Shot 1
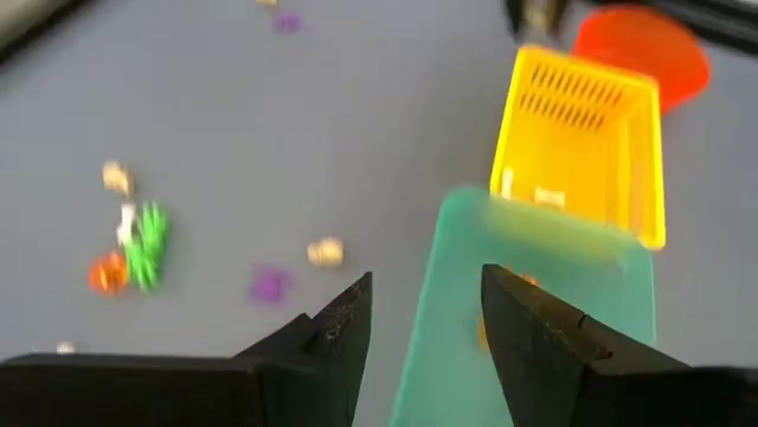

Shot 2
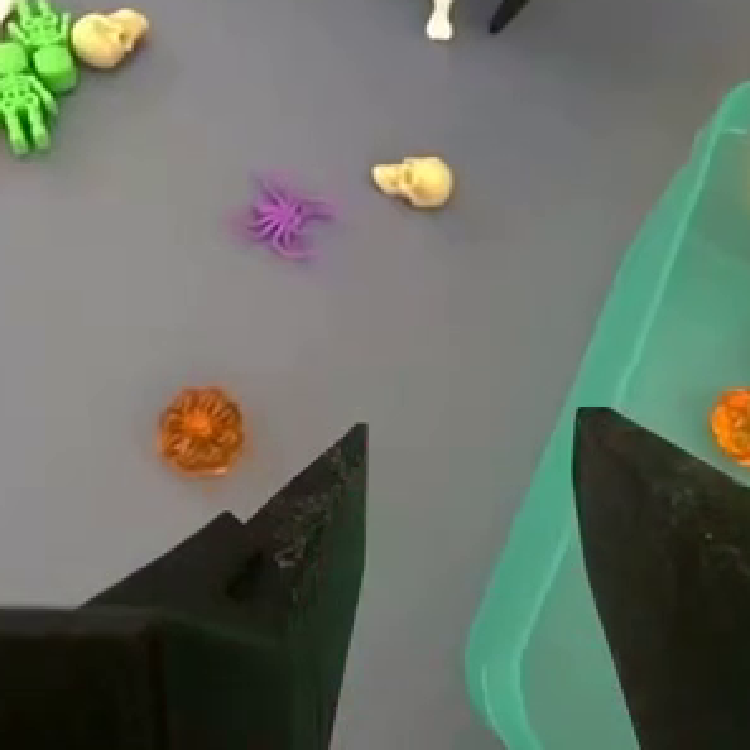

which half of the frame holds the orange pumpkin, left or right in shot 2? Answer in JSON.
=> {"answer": "left"}
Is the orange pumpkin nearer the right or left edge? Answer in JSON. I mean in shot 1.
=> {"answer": "left"}
